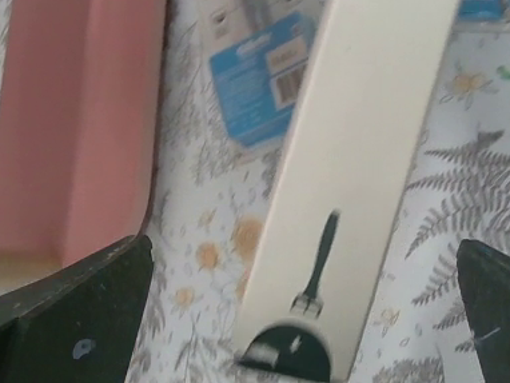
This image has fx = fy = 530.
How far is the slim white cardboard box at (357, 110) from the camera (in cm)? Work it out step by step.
Physical span ≈ 3.2 cm
Endpoints: (302, 94), (420, 129)
Apparent span = √((420 − 302)² + (129 − 94)²) = 123 px
Distance from the camera = focal length × physical span ÷ apparent span = 530 × 3.2 ÷ 123 = 13.8 cm
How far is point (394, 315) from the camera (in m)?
0.334
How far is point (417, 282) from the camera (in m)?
0.331
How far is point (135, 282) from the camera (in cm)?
13.8
